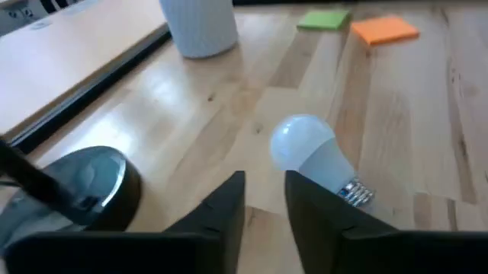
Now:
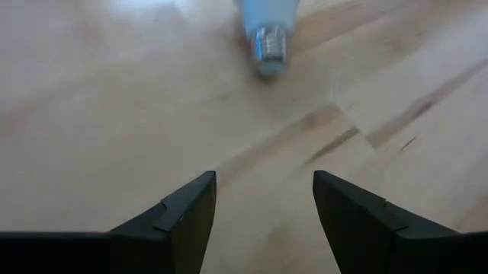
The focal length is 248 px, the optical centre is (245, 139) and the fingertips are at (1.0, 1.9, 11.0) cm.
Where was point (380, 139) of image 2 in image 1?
[471, 194]
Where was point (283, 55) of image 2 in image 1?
[370, 196]
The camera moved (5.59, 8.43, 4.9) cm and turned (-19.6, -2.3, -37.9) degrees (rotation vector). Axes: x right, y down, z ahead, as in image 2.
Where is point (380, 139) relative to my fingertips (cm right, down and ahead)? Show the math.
Same point in image 1: (471, 194)
Lens distortion: small
Corrected for the turn = (471, 194) rotated by (19.6, 2.3, 37.9) degrees = (413, 235)
Disparity in y = 235 − 139 = 96 px
Pixels from centre = 235 − 139 = 96 px
Depth = (focal length × move down − pixels from centre × move ahead) / disparity = (248 × 8.43 − 96 × 4.9) / 96 = (2090.64 − 470.4) / 96 = 1620.24 / 96 = 16.9 cm
Right of the camera = (x − centre x) × depth / focal length = (380 − 245) × 16.9 / 248 = 9.2 cm
Down from the camera = (y − centre y) × depth / focal length = (139 − 139) × 16.9 / 248 = 0.0 cm
From the fingertips = (right, down, depth) − fingertips = (9.2, 0.0, 16.9) − (1.0, 1.9, 11.0) = (8.2, -1.9, 5.9) cm
Is that point where the fingertips would close? no
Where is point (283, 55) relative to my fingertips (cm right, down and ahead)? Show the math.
Same point in image 1: (370, 196)
Lens distortion: small
Corrected for the turn = (370, 196) rotated by (19.6, 2.3, 37.9) degrees = (341, 181)
Disparity in y = 181 − 55 = 126 px
Pixels from centre = 181 − 139 = 42 px
Depth = (focal length × move down − pixels from centre × move ahead) / disparity = (248 × 8.43 − 42 × 4.9) / 126 = (2090.64 − 205.8) / 126 = 1884.84 / 126 = 15.0 cm
Right of the camera = (x − centre x) × depth / focal length = (283 − 245) × 15.0 / 248 = 2.3 cm
Down from the camera = (y − centre y) × depth / focal length = (55 − 139) × 15.0 / 248 = -5.1 cm
From the fingertips = (right, down, depth) − fingertips = (2.3, -5.1, 15.0) − (1.0, 1.9, 11.0) = (1.3, -7.0, 4.0) cm
Is that point where the fingertips would close? no
